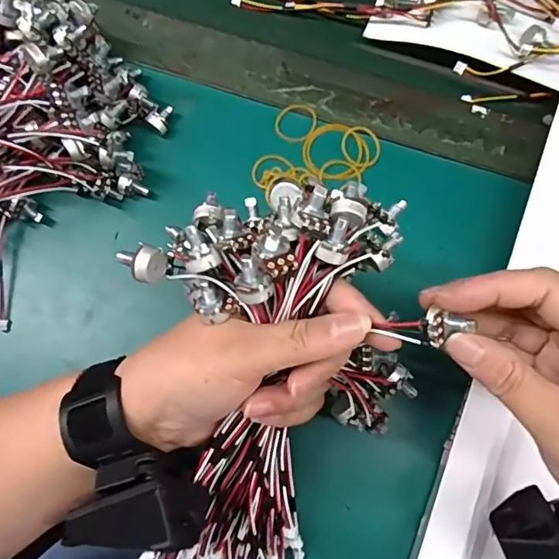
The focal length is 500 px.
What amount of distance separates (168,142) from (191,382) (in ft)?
0.679

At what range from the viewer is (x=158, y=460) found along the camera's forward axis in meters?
0.243

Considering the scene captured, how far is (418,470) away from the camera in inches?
12.41

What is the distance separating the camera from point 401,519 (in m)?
0.310

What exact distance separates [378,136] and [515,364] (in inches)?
8.36

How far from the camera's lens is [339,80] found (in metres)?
0.376

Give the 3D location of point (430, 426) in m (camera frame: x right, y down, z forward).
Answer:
(0.098, 0.095, 0.319)

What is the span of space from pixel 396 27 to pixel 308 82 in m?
0.079

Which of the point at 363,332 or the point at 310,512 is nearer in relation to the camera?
the point at 363,332

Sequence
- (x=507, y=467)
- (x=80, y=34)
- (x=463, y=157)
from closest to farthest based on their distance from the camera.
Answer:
(x=507, y=467), (x=80, y=34), (x=463, y=157)

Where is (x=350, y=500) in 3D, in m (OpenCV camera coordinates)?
(0.045, 0.140, 0.315)

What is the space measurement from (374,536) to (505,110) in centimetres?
31.2

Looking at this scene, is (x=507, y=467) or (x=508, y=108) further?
(x=508, y=108)

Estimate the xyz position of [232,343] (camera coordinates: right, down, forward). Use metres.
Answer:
(-0.021, 0.029, 0.227)

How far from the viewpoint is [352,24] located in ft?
1.273

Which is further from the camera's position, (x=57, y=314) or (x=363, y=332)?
(x=57, y=314)

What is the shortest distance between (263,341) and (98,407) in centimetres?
8.5

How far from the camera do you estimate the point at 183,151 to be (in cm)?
36.6

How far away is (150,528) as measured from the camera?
0.225m

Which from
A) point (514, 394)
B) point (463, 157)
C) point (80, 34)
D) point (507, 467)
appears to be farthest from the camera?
point (463, 157)

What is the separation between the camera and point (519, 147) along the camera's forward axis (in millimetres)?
361

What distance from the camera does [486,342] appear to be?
21.6 centimetres

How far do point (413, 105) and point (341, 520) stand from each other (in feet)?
0.963
